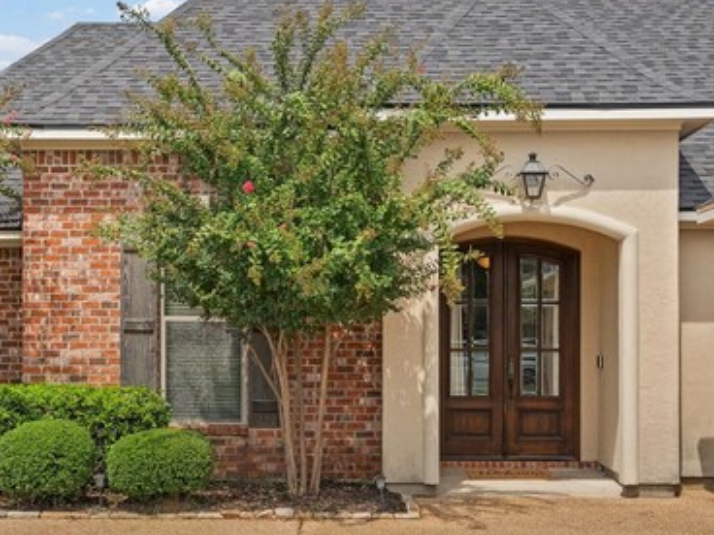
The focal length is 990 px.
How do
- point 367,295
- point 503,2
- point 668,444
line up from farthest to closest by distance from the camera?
point 503,2 → point 668,444 → point 367,295

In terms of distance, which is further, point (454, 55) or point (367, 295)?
point (454, 55)

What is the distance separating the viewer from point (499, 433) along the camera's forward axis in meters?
10.8

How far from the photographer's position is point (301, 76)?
27.8 feet

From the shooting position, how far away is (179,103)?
29.0 feet

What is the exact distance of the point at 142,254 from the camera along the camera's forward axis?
8.25 metres

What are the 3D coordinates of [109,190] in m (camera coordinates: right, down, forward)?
(-2.42, -0.75, 9.59)

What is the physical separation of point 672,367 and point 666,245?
3.76 feet

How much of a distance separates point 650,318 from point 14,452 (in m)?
5.84

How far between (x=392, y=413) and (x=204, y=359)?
191 cm

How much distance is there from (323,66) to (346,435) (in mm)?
3539

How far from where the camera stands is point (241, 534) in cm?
754

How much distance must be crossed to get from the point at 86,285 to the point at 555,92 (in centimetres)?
483

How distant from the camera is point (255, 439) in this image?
9464mm

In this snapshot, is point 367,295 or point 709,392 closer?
point 367,295

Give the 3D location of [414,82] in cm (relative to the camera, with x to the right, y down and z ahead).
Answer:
(47, -154, 829)

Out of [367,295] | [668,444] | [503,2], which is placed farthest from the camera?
[503,2]

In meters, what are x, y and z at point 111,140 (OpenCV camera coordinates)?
(-2.29, -1.18, 9.15)

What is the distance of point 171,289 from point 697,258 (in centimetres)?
524

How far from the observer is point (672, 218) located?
9.38m

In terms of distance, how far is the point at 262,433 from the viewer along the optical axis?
9.46 m

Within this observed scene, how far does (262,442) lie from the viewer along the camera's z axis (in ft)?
31.1

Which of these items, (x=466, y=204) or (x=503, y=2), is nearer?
(x=466, y=204)
